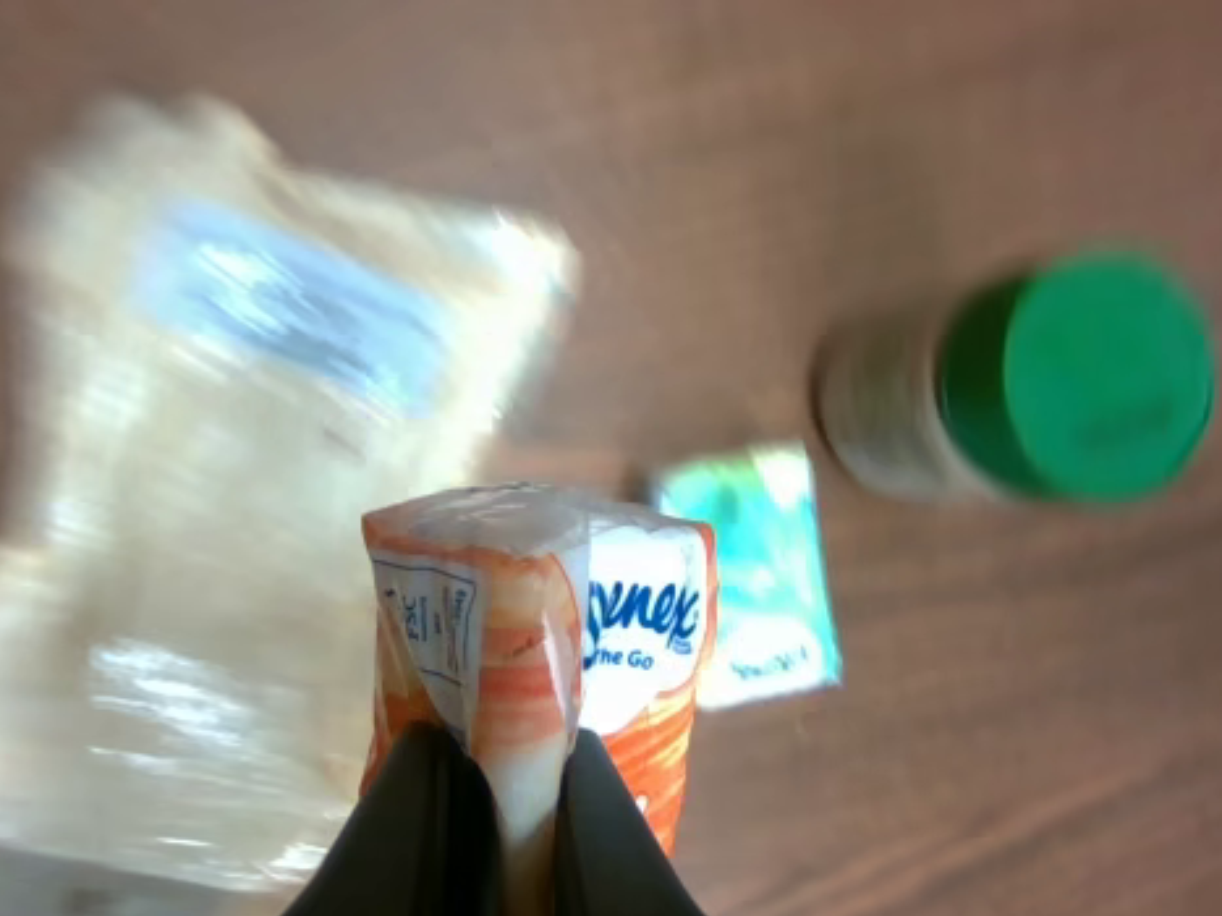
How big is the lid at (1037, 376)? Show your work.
True span ≈ 7.0 cm
Opposite edges: (938, 376), (1212, 376)
Apparent span = 1212 − 938 = 274 px
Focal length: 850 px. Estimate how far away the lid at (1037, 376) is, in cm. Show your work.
Distance = focal length × true span / apparent span = 850 × 7.0 / 274 = 21.7 cm
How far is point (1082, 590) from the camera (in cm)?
31.3
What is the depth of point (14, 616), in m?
0.240
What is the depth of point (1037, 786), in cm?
30.9
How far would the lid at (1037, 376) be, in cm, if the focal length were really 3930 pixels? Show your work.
Distance = focal length × true span / apparent span = 3930 × 7.0 / 274 = 100.4 cm
